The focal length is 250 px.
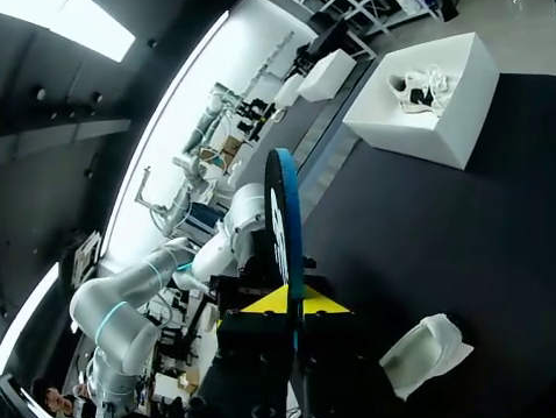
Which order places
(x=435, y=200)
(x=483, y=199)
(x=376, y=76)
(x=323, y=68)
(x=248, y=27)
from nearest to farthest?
(x=483, y=199) → (x=435, y=200) → (x=376, y=76) → (x=323, y=68) → (x=248, y=27)

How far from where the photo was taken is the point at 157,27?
2998 mm

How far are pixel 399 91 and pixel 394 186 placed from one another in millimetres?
298

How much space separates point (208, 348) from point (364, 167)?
362.7 centimetres

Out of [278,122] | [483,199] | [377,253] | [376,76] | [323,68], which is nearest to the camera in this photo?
[483,199]

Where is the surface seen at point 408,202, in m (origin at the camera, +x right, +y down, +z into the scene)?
(0.304, -0.014, 0.512)

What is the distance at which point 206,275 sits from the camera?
410 millimetres

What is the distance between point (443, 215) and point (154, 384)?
182.57 inches

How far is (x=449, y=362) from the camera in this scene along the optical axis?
245 mm

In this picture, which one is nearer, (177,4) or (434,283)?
(434,283)

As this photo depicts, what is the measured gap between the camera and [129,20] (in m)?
2.24

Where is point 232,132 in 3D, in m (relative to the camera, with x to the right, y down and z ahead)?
(-0.855, -1.391, 4.260)

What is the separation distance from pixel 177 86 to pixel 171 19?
1389 mm

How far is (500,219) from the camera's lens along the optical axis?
0.948 ft

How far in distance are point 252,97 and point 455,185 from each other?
13.787 feet

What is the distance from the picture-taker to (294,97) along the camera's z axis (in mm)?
2159

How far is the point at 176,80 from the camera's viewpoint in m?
3.81

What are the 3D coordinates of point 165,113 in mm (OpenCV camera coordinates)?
(-2198, -1796, 4102)

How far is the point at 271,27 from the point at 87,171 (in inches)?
184.94

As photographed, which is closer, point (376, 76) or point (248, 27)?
point (376, 76)

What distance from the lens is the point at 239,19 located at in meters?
3.67

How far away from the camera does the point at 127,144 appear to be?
4.04 meters

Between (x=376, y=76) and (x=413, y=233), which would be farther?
(x=376, y=76)
